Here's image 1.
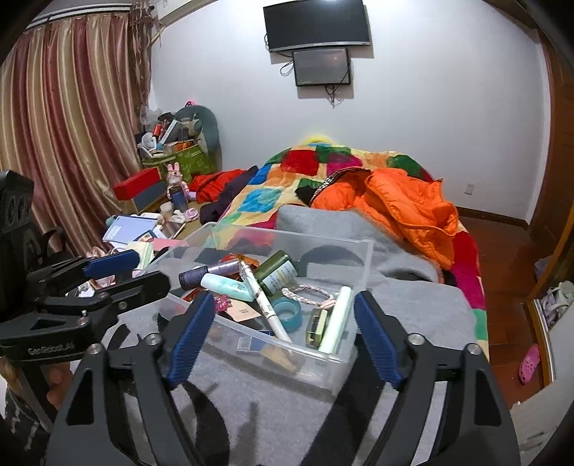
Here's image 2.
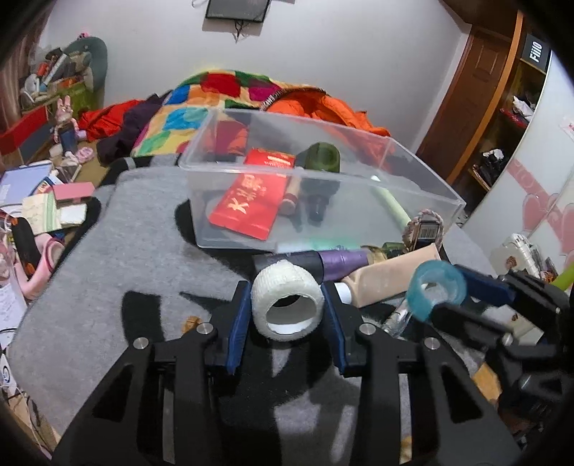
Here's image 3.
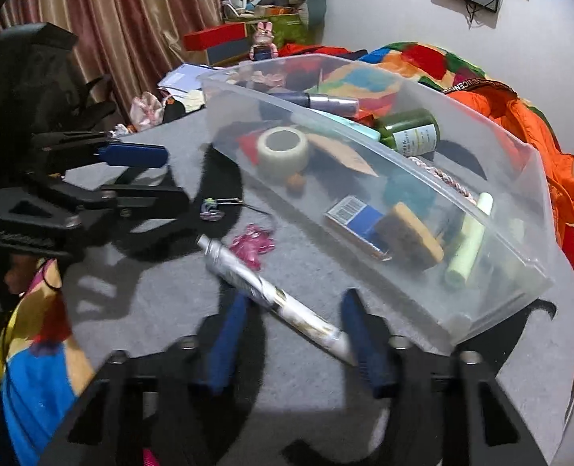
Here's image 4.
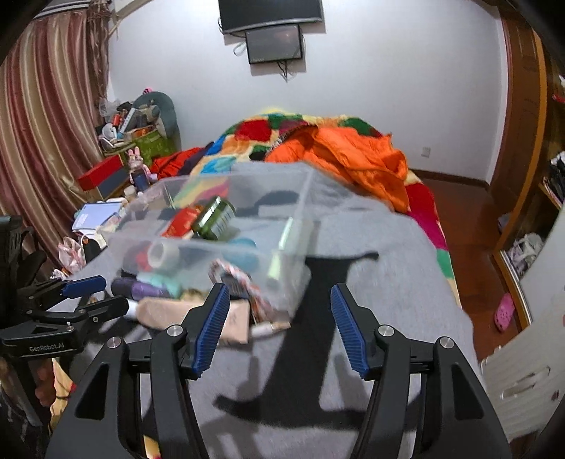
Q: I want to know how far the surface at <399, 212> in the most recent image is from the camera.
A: 461 mm.
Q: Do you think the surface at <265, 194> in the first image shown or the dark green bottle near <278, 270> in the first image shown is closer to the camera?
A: The dark green bottle near <278, 270> in the first image shown.
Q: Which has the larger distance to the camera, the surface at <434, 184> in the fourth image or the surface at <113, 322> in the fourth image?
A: The surface at <434, 184> in the fourth image.
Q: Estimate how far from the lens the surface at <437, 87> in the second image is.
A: 1559 mm.
